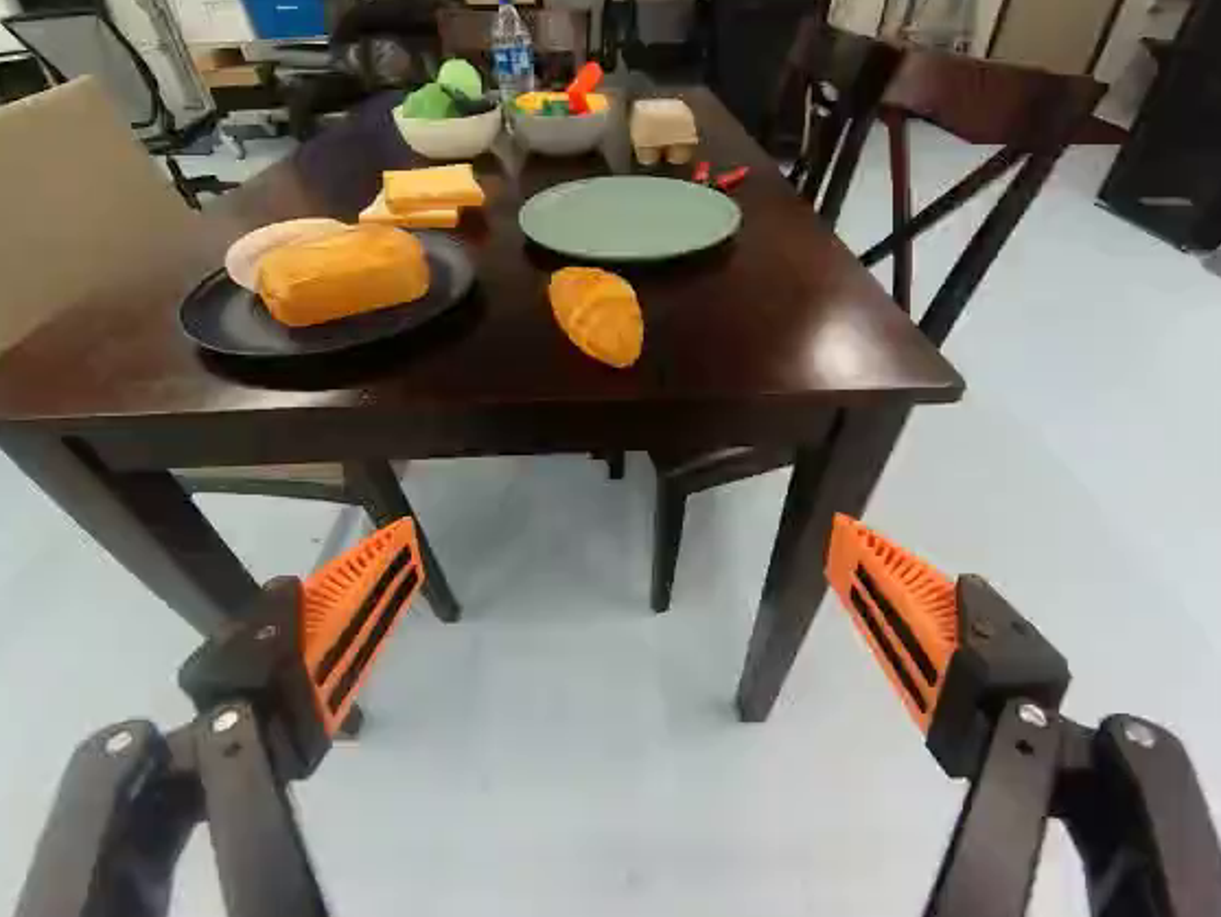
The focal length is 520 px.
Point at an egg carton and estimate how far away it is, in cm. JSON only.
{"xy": [664, 125], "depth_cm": 77.7}
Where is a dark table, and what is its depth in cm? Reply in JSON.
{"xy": [493, 403], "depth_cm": 38.1}
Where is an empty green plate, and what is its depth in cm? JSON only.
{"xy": [633, 215], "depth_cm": 64.5}
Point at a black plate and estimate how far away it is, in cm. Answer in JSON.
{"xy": [233, 333], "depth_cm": 43.5}
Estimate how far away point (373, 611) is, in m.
0.15
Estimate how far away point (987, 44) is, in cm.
386.1
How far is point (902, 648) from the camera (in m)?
0.14
